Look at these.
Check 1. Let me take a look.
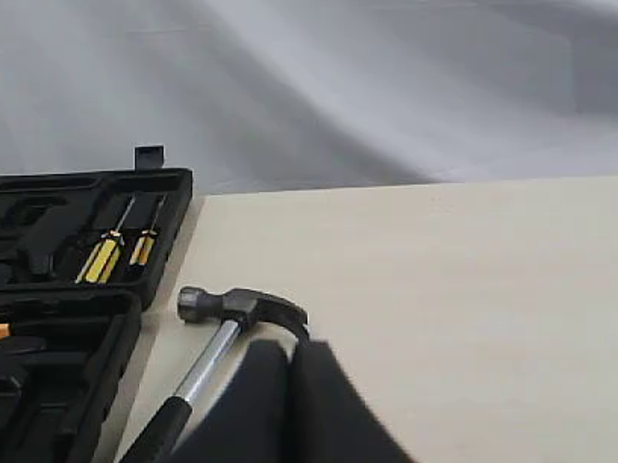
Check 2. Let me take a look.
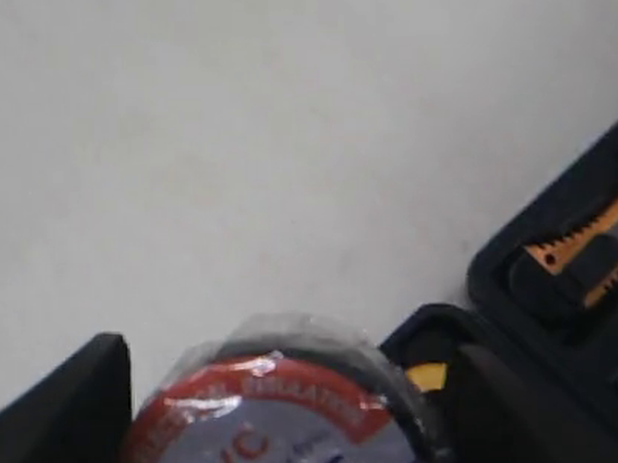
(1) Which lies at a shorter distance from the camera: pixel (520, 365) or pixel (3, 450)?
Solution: Should be pixel (3, 450).
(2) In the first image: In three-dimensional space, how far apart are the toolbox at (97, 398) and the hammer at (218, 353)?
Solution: 3 inches or so.
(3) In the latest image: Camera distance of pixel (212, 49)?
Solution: Estimated at 15 inches.
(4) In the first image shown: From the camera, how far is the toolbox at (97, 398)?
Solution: 16 inches or so.
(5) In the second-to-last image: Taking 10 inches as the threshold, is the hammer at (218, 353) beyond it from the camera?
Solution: yes
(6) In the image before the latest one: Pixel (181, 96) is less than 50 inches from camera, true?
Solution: yes
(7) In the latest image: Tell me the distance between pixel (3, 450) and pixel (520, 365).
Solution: 10 inches or so.
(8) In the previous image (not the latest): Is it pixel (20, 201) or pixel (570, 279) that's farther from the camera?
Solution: Pixel (20, 201) is deeper.
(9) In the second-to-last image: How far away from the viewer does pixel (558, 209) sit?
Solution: It's 25 inches away.
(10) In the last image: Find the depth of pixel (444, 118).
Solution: The camera is 14 inches from pixel (444, 118).
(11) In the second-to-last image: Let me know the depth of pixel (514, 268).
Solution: It's 22 inches away.
